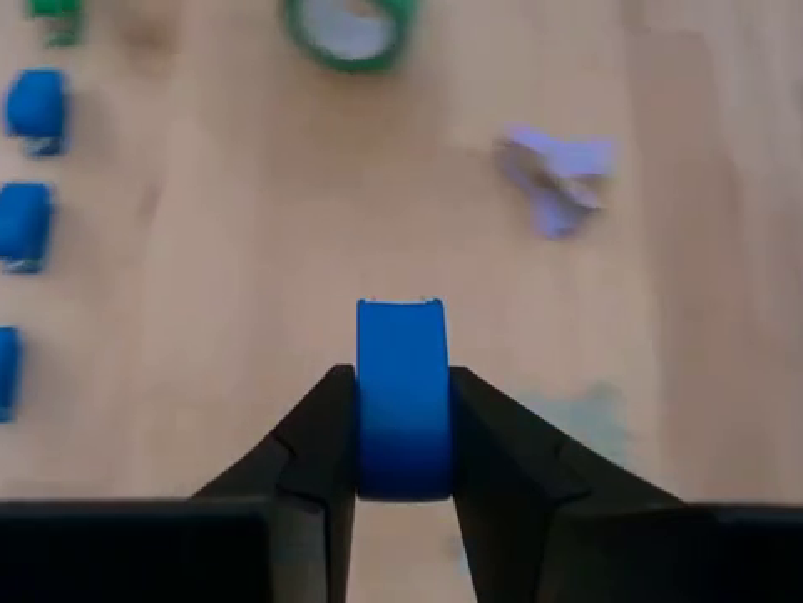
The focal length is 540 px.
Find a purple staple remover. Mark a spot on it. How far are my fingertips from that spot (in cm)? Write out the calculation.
Where the fingertips would meet: at (405, 393), depth ≈ 10.9 cm
Purple staple remover: at (547, 164), depth ≈ 23.9 cm
Ahead = object depth − fingertip depth = 23.9 − 10.9 = 13.0 cm
Right of the fingertips ≈ 7.6 cm
Down from the fingertips ≈ -7.9 cm
Straight-line distance = √(ahead² + right² + down²) = √(13.0² + 7.6² + (-7.9)²) = 17.0 cm
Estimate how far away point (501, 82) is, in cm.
28.0
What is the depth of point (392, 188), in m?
0.261
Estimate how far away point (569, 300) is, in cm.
25.3
